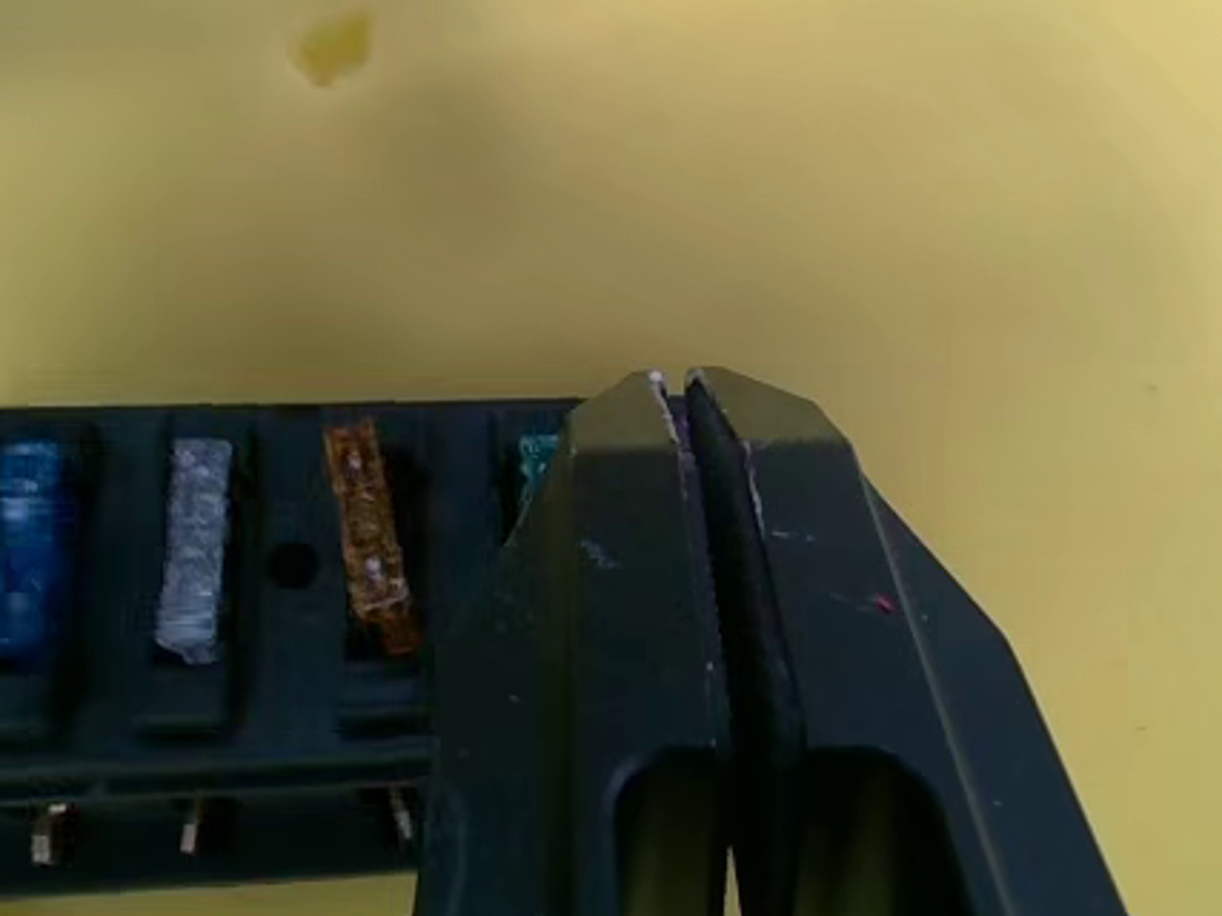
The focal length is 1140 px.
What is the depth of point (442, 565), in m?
0.106
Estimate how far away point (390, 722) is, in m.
0.100
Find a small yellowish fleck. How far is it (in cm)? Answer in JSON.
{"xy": [336, 50], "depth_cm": 16.2}
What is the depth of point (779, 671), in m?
0.063
